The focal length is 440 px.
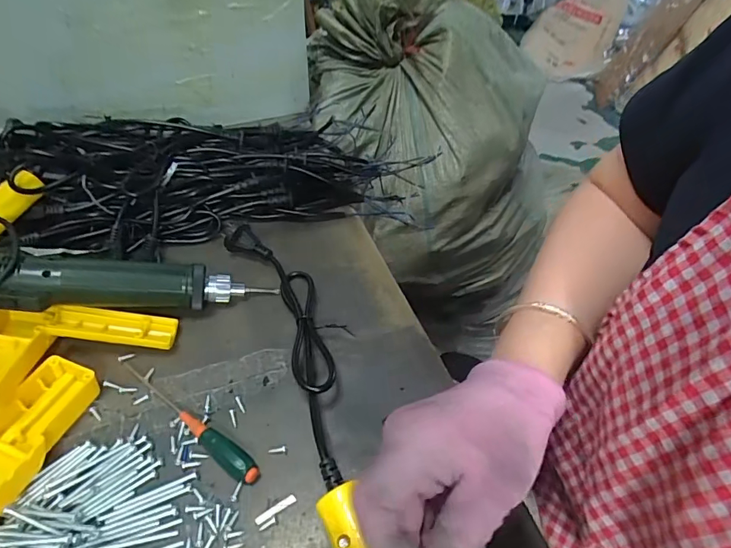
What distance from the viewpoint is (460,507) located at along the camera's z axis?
8.89 inches

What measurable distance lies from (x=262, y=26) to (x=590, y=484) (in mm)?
644

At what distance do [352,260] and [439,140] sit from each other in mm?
268

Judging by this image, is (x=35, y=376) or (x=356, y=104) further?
(x=356, y=104)

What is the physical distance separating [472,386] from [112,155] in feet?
1.512

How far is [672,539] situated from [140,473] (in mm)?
310

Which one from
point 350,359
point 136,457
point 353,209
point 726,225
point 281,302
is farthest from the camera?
point 353,209

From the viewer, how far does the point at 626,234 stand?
0.325 metres

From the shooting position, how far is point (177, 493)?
11.64 inches

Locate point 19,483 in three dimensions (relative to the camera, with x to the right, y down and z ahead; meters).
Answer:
(-0.233, 0.141, 0.277)

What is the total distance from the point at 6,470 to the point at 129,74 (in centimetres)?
48.1

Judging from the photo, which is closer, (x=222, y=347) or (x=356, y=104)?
(x=222, y=347)

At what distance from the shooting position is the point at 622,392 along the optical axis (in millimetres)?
238

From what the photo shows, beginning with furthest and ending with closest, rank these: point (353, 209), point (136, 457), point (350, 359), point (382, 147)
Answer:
point (382, 147)
point (353, 209)
point (350, 359)
point (136, 457)

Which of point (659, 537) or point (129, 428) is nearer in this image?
point (659, 537)

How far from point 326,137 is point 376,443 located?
431mm

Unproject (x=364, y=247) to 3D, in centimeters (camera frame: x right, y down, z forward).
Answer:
(-0.2, -2.9, 47.7)

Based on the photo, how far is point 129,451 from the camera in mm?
309

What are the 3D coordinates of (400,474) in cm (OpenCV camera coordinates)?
(1.7, 9.9, 22.0)

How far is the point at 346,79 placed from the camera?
72.5 cm

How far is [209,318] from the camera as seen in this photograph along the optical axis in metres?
0.400

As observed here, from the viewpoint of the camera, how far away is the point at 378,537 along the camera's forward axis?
0.210m

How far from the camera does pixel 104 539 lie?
0.888ft
